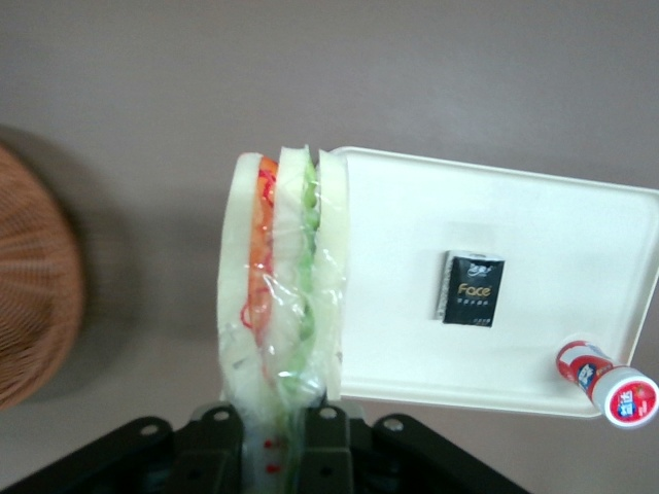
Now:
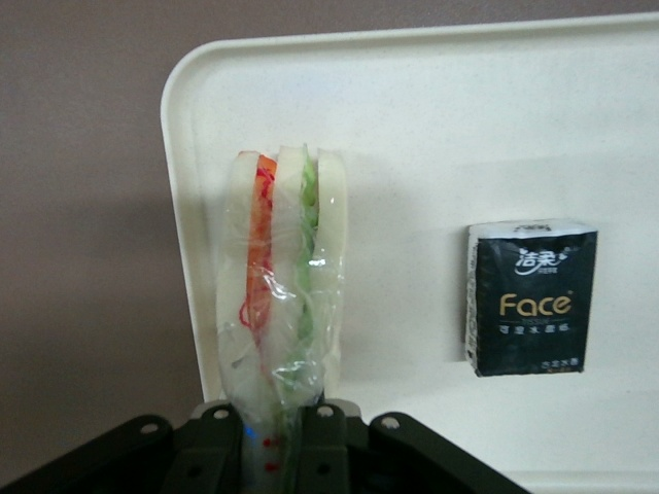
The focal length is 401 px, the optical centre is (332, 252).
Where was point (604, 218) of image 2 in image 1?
[509, 257]
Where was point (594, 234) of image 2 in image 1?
[503, 262]
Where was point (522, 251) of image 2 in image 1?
[472, 264]
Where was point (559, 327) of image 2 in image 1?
[484, 302]
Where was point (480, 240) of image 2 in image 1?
[454, 257]
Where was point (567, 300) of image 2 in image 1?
[489, 289]
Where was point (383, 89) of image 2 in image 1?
[419, 180]
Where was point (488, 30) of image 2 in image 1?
[470, 164]
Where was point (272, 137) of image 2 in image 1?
[362, 192]
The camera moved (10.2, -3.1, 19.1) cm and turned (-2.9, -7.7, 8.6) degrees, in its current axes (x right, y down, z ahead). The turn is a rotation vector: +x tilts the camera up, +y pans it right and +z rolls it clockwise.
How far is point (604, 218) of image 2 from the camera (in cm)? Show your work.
Match in image 1: (509, 257)
Lens distortion: small
With the camera's turn undone = (509, 257) rotated by (2.9, 7.7, -8.6) degrees = (575, 204)
Disparity in x = 575 − 604 = -29 px
Pixels from centre = 575 − 332 = 243 px
Depth = (focal length × move right − pixels from centre × move ahead) / disparity = (401 × 10.2 − 243 × 19.1) / (-29) = (4090.2 − 4641.3) / (-29) = -551.1 / (-29) = 19.0 cm
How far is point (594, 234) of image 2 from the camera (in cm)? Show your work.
Match in image 1: (503, 262)
Lens distortion: small
With the camera's turn undone = (503, 262) rotated by (2.9, 7.7, -8.6) degrees = (569, 210)
Disparity in x = 569 − 594 = -25 px
Pixels from centre = 569 − 332 = 237 px
Depth = (focal length × move right − pixels from centre × move ahead) / disparity = (401 × 10.2 − 237 × 19.1) / (-25) = (4090.2 − 4526.7) / (-25) = -436.5 / (-25) = 17.5 cm
